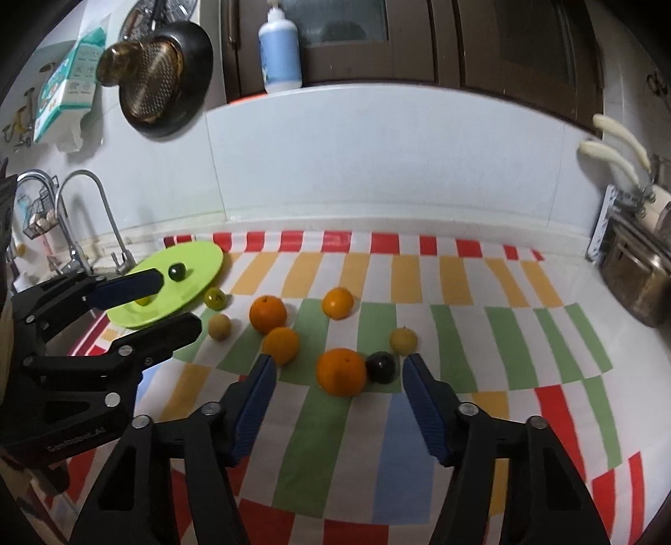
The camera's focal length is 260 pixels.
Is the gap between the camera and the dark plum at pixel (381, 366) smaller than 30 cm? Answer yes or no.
Yes.
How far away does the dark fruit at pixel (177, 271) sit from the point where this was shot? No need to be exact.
34 cm.
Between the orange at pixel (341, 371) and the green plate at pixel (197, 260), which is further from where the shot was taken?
The green plate.
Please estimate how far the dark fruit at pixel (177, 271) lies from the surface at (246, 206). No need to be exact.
16 cm.
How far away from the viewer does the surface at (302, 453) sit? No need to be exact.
16 cm.
